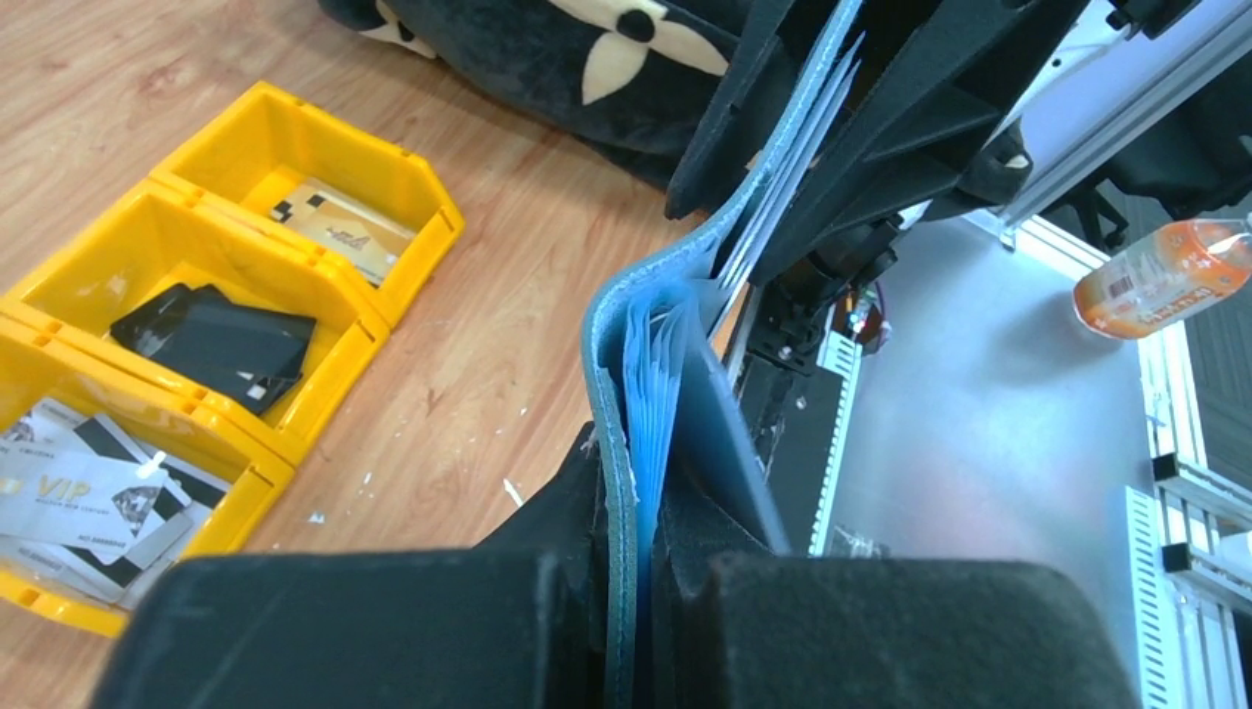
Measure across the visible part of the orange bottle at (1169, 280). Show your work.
Actual span ≈ 10.2 cm
Edges: (1147, 236), (1187, 316)
Apparent span = √((1187 − 1147)² + (316 − 236)²) = 89 px
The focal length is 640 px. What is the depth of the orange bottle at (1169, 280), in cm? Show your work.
Distance from the camera = focal length × actual span / apparent span = 640 × 10.2 / 89 = 73.3 cm
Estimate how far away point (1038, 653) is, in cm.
3.1
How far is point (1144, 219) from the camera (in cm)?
230.3
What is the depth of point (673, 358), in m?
0.095
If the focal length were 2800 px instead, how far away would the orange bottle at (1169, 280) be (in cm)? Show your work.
Distance from the camera = focal length × actual span / apparent span = 2800 × 10.2 / 89 = 320.9 cm
